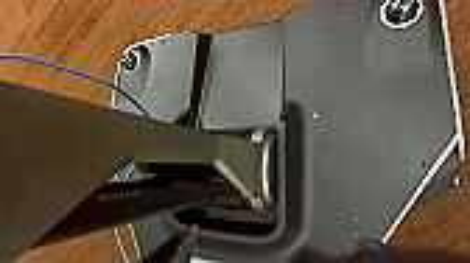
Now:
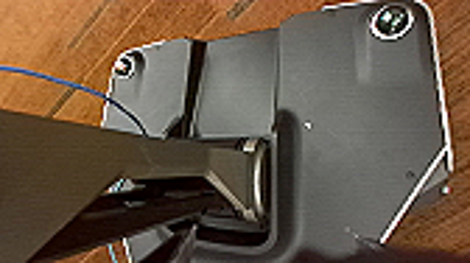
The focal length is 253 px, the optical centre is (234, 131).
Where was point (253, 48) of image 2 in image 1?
[259, 40]
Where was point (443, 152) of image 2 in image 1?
[454, 141]
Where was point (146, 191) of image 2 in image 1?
[155, 180]
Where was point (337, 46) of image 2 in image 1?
[345, 36]
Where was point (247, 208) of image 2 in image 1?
[255, 197]
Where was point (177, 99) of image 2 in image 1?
[183, 92]
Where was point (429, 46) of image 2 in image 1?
[440, 35]
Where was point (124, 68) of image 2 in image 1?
[130, 63]
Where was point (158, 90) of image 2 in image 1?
[164, 84]
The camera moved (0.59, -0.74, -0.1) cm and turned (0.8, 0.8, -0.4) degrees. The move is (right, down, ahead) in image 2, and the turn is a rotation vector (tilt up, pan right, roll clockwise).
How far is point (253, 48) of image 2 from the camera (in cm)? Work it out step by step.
Same point in image 1: (259, 40)
Lens distortion: small
With the camera's turn undone = (259, 40) rotated by (-0.8, -0.8, 0.4) degrees = (256, 44)
Shift in y = 44 - 48 = -4 px, too small to triangulate
Depth by eye ≈ 52.4 cm
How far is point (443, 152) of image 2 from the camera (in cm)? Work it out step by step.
Same point in image 1: (454, 141)
Lens distortion: small
With the camera's turn undone = (454, 141) rotated by (-0.8, -0.8, 0.4) degrees = (448, 146)
Shift in y = 146 - 152 = -6 px, too small to triangulate
Depth by eye ≈ 32.6 cm
